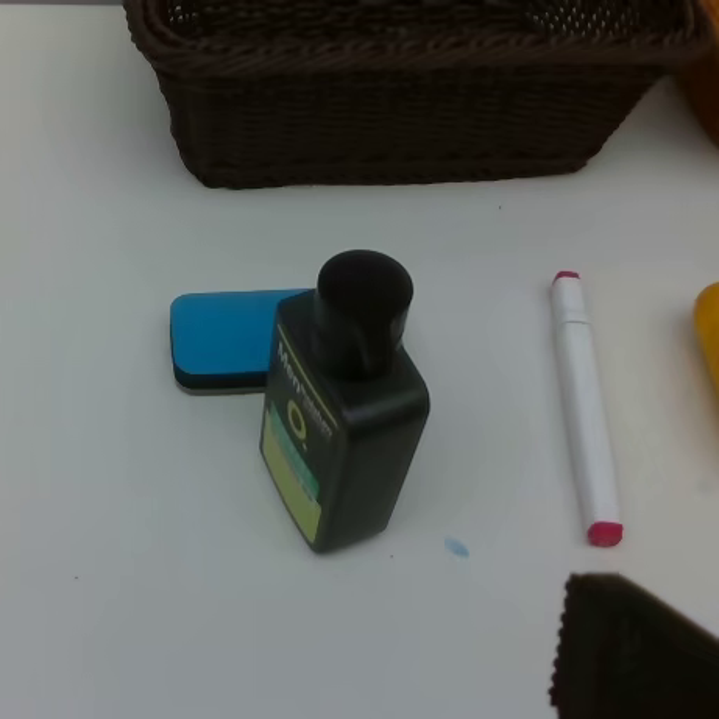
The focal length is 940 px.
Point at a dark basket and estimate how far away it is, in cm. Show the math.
Position in the image: (407, 108)
Endpoints: (162, 95), (644, 95)
Span in the image = 644 - 162 = 482 px
Real span ~ 24.9 cm
Distance = focal length * real span / span in the image = 940 * 24.9 / 482 = 48.6 cm
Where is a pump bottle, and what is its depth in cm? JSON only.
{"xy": [347, 421], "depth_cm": 32.2}
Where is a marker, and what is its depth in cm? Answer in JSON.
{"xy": [584, 404], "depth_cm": 43.7}
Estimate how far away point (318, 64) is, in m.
0.434
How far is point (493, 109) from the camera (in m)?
0.486
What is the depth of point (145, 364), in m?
0.454
